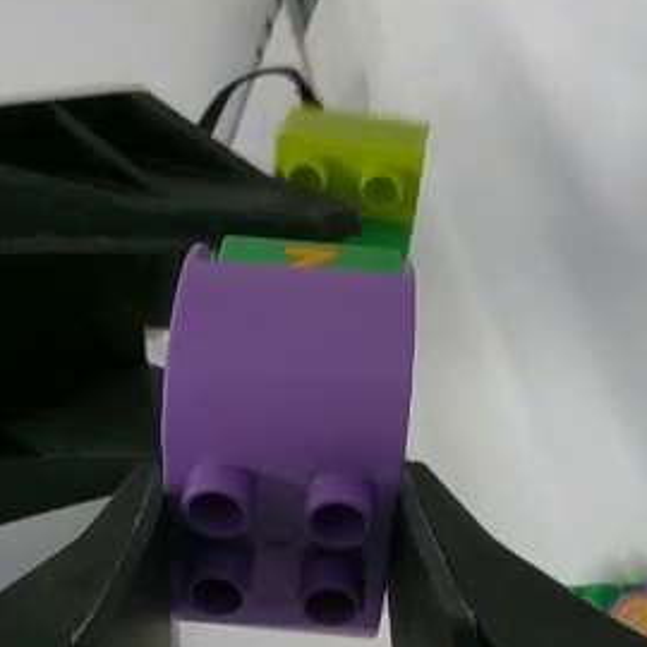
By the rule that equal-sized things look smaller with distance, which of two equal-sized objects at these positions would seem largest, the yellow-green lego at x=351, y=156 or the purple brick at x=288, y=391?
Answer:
The purple brick
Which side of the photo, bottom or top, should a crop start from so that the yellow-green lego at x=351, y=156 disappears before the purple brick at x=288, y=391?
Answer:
Top
